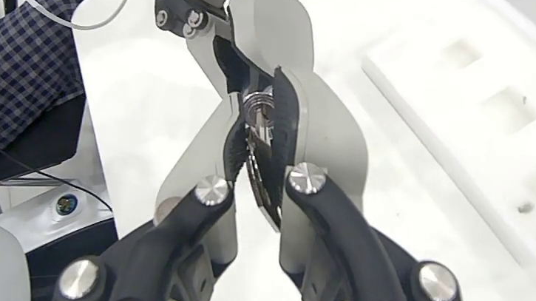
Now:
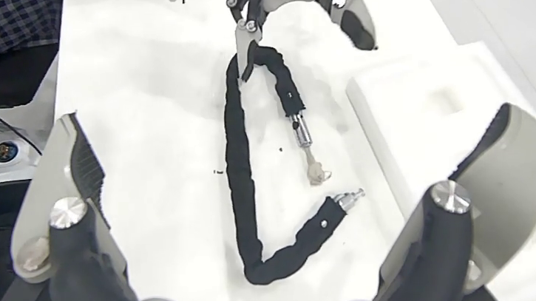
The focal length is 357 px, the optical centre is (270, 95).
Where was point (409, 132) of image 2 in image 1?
[434, 93]
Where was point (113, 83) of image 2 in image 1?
[145, 121]
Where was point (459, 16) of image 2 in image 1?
out of view
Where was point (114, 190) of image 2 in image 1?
hidden
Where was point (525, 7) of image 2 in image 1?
out of view
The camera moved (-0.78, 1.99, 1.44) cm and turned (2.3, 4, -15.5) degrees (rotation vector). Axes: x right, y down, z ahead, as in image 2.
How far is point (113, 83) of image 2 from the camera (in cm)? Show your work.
In image 1: (145, 121)
Lens distortion: small
Without the rotation = (145, 121) rotated by (-2.3, -4, 15.5) degrees = (112, 97)
Disparity in y = 97 − 83 = 14 px
Pixels from centre = 97 − 95 = 2 px
Depth = (focal length × move down − pixels from centre × move ahead) ÷ disparity = (357 × 1.99 − 2 × 1.44) ÷ 14 = (710.43 − 2.88) ÷ 14 = 707.55 ÷ 14 = 50.5 cm
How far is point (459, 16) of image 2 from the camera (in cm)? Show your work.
In image 1: out of view, so can't triangulate
Depth by eye ≈ 132.2 cm
